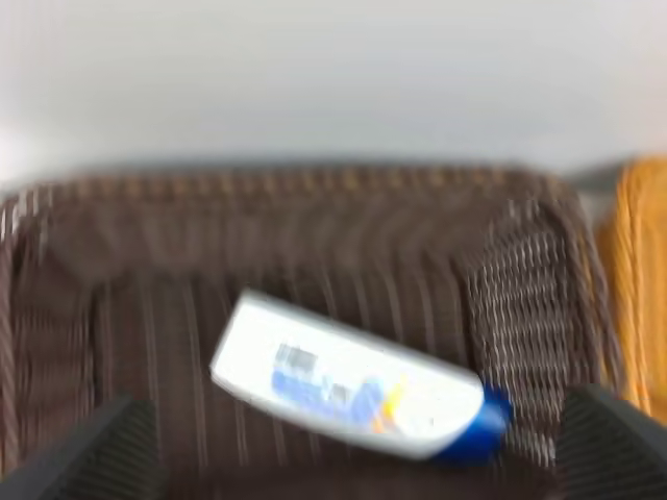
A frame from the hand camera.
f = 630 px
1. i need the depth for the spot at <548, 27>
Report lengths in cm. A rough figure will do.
Its depth is about 29 cm.
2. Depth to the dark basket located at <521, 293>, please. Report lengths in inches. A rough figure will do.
About 16 in from the camera.
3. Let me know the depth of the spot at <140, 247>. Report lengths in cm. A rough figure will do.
Maybe 35 cm.
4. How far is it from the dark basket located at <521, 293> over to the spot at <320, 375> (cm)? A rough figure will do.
My estimate is 14 cm.
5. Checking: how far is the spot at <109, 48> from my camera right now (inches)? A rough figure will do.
I'd say 10 in.
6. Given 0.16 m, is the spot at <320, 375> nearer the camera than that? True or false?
false
